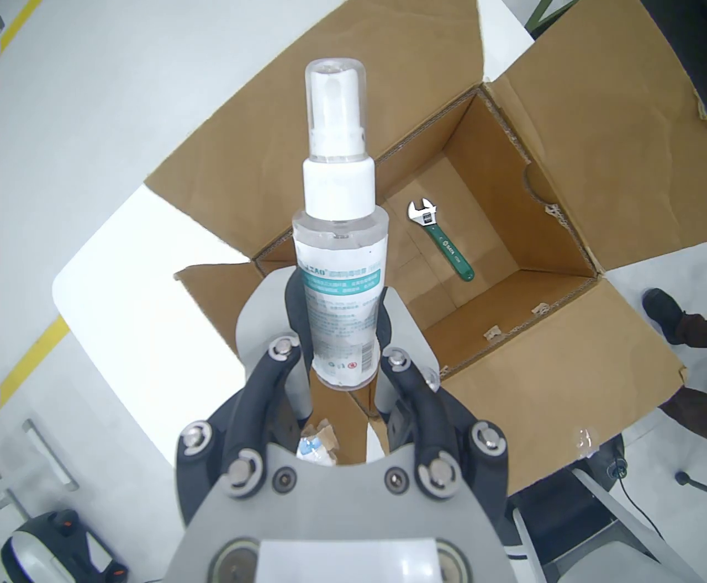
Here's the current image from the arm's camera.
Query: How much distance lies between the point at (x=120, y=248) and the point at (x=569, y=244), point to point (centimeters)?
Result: 70.5
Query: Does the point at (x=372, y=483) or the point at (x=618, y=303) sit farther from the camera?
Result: point at (x=618, y=303)
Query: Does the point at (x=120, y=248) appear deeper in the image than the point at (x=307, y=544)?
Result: yes
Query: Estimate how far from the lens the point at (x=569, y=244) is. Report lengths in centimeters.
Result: 27.7
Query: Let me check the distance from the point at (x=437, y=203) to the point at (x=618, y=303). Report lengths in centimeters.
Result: 26.2
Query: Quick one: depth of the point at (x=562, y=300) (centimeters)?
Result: 26.8
